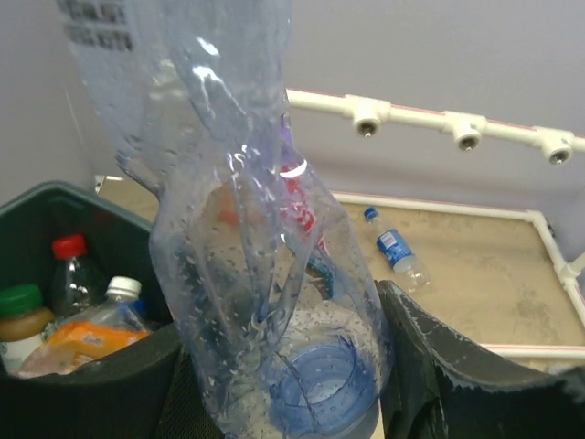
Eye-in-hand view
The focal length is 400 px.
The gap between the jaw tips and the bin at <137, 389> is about 4.4 inches.
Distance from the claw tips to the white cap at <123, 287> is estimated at 15.0 inches.
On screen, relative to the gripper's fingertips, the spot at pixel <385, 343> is lower.
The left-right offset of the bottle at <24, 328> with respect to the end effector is 12.4 inches to the left.
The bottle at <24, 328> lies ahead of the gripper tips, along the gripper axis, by 4.2 inches.
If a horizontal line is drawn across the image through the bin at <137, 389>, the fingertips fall above it.
